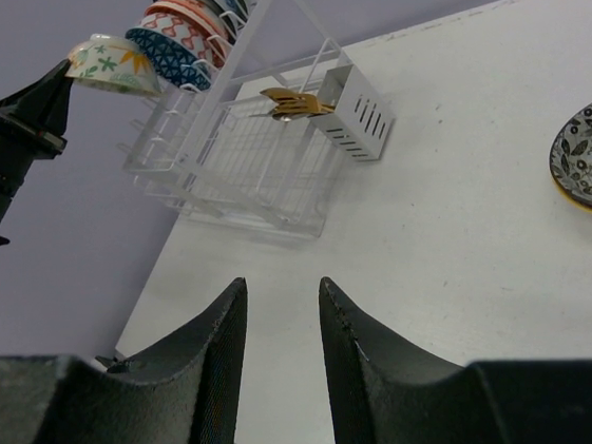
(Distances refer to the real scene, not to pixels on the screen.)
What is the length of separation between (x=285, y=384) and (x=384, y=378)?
1.656 ft

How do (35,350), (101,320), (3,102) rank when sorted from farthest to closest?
(101,320)
(35,350)
(3,102)

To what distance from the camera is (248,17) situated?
1.766 ft

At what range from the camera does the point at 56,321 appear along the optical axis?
808mm

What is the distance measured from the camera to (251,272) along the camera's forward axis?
676mm

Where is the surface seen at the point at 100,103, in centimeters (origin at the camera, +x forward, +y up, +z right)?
(83.6, 24.1, -39.9)

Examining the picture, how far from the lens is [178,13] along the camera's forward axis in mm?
468

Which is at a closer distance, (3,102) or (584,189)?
(584,189)

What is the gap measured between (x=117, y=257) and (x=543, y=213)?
79.1 centimetres

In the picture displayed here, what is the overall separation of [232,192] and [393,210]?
0.685ft

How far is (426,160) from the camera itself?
54.7cm

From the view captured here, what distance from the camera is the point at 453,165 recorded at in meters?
0.52

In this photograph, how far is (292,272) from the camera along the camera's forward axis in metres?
0.62

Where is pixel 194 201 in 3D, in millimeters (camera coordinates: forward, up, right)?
(667, 32, -163)

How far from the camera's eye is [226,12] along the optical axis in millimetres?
496

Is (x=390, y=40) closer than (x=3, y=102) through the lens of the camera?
No

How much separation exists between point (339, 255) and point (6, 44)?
68.9 cm

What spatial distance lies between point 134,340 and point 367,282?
534 mm

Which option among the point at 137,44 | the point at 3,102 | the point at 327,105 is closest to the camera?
the point at 3,102

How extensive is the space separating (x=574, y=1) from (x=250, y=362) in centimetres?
62.4

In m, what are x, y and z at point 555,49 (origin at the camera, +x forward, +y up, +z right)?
(0.498, 0.207, 0.310)

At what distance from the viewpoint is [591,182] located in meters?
0.38

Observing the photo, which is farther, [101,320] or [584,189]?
[101,320]
